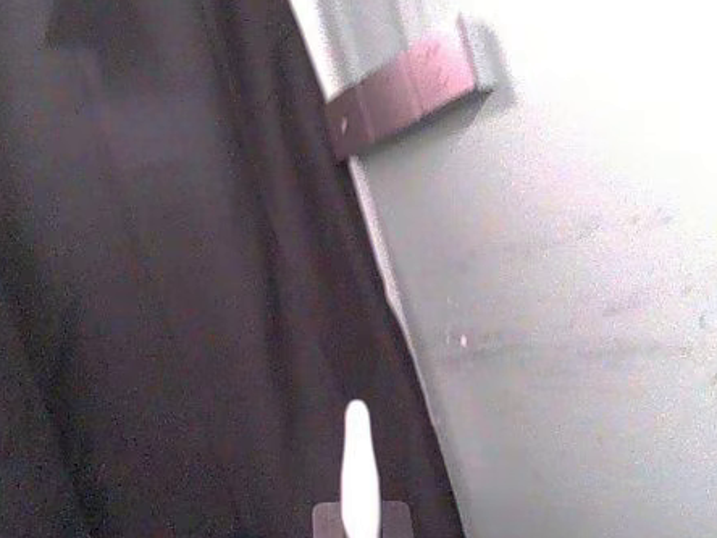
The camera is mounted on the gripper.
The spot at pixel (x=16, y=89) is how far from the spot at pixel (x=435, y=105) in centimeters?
51.9 cm
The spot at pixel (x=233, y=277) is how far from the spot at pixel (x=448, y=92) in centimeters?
37.7 cm
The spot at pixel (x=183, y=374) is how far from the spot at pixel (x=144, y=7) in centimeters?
50.2 cm
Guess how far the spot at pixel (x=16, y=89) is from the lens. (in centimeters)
I'd say 77.0 cm.
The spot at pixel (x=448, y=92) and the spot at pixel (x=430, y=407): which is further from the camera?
Probably the spot at pixel (x=430, y=407).
